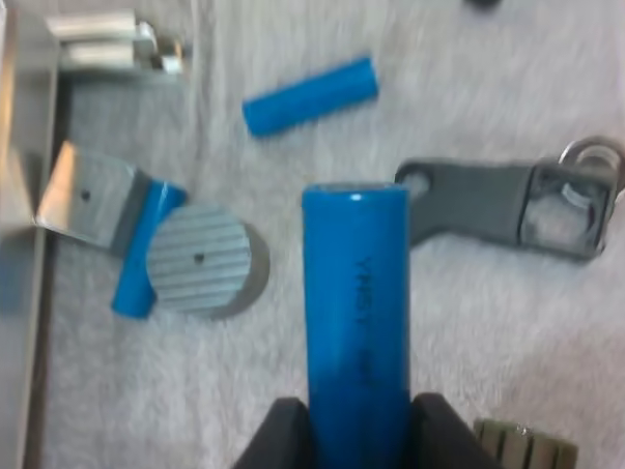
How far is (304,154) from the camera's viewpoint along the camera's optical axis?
1.016ft

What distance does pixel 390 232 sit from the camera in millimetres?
85

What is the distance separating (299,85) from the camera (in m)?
0.301

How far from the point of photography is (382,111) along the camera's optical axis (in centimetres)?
30.4

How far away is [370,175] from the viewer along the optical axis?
0.986ft

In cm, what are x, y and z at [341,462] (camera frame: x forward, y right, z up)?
(8.9, 0.4, -3.2)

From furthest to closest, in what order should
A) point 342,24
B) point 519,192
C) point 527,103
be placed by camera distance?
point 342,24, point 527,103, point 519,192

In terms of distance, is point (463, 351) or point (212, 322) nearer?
point (463, 351)

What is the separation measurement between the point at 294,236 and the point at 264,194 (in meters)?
0.027

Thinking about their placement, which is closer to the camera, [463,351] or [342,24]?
[463,351]

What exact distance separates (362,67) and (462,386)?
0.152 metres

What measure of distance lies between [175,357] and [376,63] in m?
0.173

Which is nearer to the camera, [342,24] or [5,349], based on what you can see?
[5,349]

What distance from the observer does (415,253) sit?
0.290m

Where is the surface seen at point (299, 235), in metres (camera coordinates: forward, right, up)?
(0.303, -0.006, 0.000)

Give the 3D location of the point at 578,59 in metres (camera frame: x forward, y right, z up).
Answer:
(0.288, 0.121, 0.080)

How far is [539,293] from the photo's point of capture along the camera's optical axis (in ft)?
0.901

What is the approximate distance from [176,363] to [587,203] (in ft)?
0.660

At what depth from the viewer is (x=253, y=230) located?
29.7cm

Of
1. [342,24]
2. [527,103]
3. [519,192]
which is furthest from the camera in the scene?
[342,24]

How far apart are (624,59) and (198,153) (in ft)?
0.670

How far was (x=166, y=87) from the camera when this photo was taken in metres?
0.331
